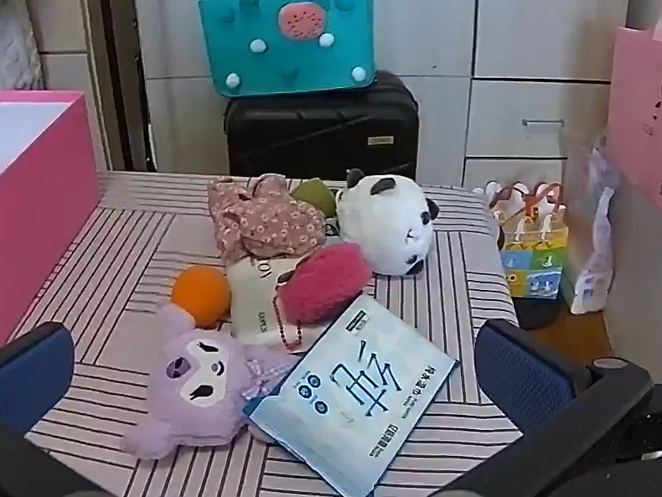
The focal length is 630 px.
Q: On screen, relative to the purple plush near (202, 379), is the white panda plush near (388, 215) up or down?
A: Up
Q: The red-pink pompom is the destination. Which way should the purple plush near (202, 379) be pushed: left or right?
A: Right
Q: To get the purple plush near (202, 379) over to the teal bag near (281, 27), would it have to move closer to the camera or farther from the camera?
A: Farther
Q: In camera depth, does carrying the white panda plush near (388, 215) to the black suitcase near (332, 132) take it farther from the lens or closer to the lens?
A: Farther
